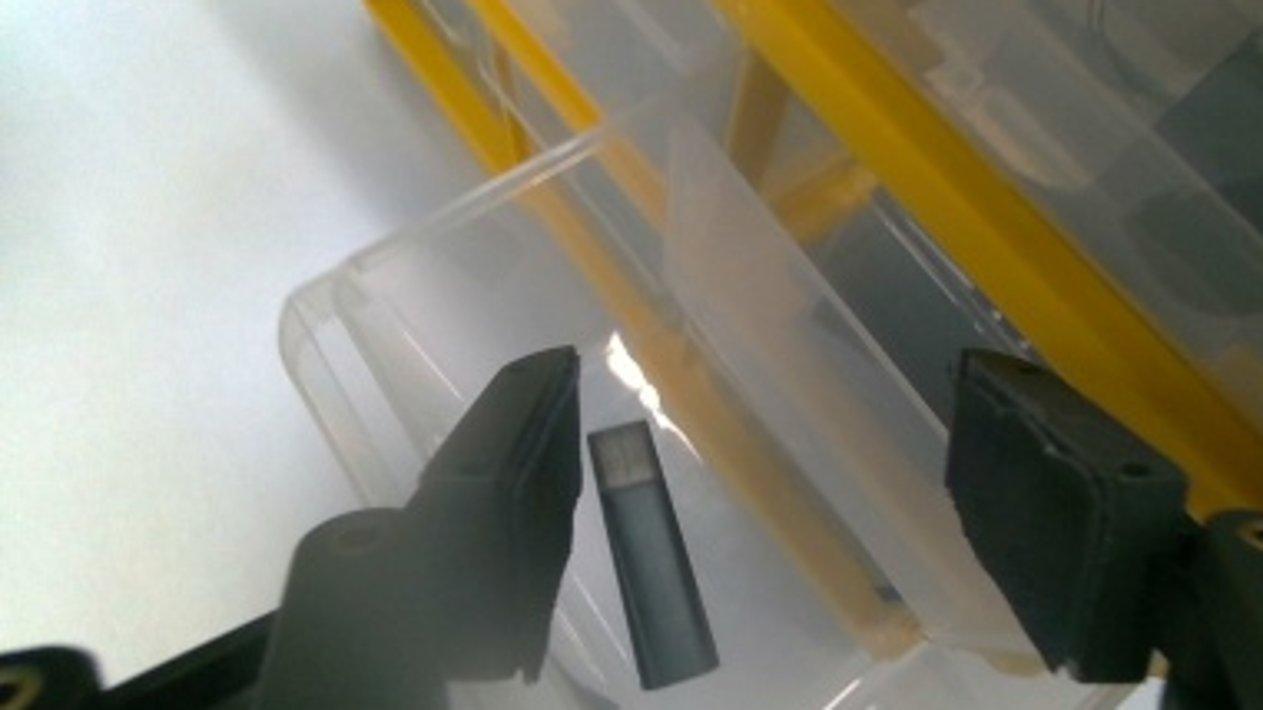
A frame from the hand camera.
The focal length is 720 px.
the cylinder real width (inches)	not in view
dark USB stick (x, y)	(651, 555)
